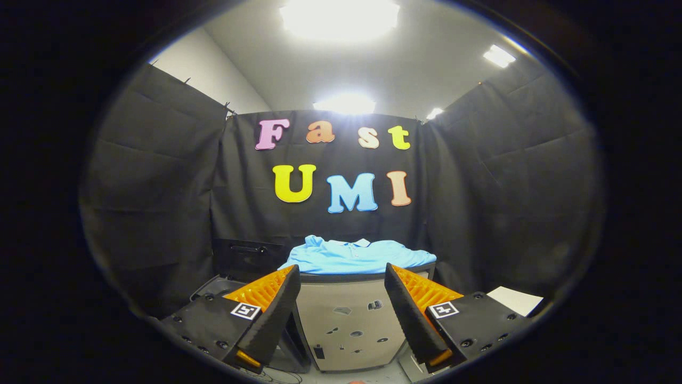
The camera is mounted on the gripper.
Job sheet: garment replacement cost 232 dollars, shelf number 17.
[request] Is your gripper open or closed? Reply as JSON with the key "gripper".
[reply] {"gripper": "open"}
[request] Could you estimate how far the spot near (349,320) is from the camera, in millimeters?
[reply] 378 millimeters
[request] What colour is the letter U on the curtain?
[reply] Yellow
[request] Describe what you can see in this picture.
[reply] Two gripper fingers reach towards a light blue garment lying on a pale surface with dark patches on its front, with black curtains behind it carrying colourful letters that spell "Fast UMI".
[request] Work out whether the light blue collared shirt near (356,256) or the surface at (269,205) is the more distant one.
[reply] the surface at (269,205)
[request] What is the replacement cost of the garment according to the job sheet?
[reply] The garment's replacement cost is 232 dollars.
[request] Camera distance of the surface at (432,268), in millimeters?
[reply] 378 millimeters
